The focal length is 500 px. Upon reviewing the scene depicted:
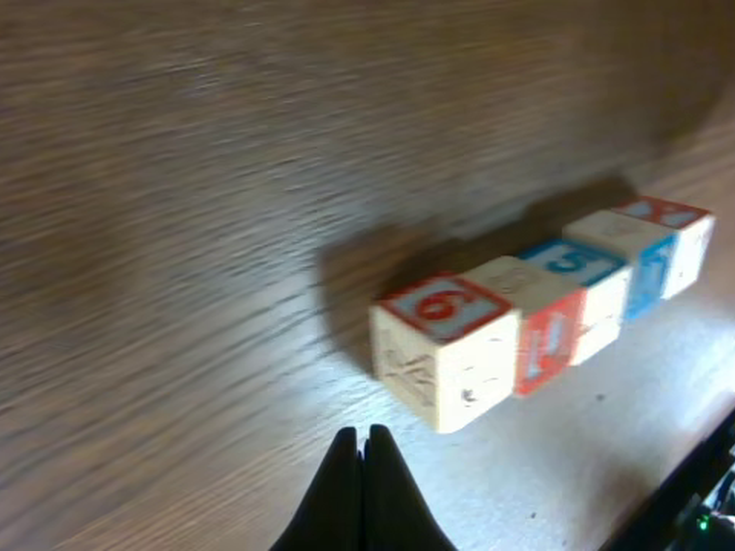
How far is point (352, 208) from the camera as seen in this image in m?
0.13

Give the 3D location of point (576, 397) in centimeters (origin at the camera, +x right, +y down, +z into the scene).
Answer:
(10.6, 6.2, 25.2)

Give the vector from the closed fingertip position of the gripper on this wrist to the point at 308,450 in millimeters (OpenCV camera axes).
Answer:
(-17, 18, 52)

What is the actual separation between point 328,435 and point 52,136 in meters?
0.11

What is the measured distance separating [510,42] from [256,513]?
0.15m

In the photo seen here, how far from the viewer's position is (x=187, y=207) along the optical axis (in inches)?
3.98

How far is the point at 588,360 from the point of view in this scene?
246mm

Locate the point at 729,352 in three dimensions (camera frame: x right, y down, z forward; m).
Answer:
(0.304, 0.065, 0.413)

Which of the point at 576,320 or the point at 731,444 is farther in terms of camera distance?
the point at 731,444

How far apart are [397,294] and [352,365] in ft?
0.08

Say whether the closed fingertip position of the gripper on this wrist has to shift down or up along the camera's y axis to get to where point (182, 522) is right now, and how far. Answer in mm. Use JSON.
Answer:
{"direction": "down", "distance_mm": 31}

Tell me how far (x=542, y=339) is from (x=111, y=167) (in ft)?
0.39

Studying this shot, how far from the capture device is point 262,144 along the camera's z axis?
106mm

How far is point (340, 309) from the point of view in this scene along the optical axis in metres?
0.14

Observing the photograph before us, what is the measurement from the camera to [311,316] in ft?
0.43

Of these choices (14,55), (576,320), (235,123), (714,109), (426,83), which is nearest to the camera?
(14,55)

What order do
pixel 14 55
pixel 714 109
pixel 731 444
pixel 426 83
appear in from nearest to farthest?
pixel 14 55
pixel 426 83
pixel 714 109
pixel 731 444

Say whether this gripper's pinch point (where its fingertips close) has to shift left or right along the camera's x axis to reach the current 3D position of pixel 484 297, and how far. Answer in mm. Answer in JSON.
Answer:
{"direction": "right", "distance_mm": 34}

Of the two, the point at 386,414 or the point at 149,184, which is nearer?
the point at 149,184

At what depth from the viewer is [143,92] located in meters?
0.09

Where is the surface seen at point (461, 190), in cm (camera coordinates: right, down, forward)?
(2.8, -2.5, 14.8)

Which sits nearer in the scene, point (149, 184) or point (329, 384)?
point (149, 184)

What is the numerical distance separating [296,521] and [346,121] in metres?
0.09

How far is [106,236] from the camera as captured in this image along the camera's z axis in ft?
0.31

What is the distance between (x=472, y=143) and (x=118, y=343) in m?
0.10

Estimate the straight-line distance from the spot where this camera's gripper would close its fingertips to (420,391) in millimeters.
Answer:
45

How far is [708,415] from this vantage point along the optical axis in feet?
1.47
